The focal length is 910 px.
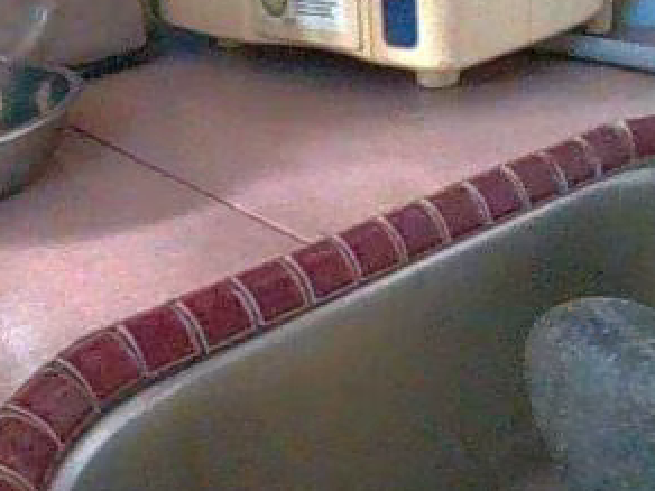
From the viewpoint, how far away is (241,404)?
0.266 meters

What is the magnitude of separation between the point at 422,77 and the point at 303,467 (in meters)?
0.198

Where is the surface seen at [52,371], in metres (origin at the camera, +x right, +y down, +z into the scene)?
(-0.074, 0.034, 0.233)

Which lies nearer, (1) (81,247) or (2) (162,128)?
(1) (81,247)

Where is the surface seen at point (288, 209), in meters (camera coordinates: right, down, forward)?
(-0.015, -0.012, 0.317)

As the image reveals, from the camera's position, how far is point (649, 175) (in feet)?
1.140

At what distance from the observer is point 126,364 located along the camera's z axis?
9.64 inches

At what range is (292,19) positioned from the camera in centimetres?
41.5

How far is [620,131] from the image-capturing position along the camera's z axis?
35.6 centimetres

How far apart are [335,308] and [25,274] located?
0.102 m

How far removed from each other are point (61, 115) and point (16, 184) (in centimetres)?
3.4

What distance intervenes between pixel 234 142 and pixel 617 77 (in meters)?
0.166

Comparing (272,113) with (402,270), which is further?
(272,113)

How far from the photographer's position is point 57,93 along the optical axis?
0.377 m

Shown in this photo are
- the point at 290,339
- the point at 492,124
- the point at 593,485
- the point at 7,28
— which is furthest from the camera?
the point at 7,28

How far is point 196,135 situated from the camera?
0.395m

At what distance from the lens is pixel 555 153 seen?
341mm

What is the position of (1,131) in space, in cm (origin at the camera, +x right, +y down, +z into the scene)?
(-14.7, -5.2, 39.1)

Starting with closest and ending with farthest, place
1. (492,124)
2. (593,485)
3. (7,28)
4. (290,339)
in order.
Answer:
1. (593,485)
2. (290,339)
3. (492,124)
4. (7,28)

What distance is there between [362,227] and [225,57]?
244 millimetres

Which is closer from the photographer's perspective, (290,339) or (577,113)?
(290,339)

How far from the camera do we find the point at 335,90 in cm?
42.9

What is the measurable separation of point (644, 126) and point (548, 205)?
5.6 centimetres
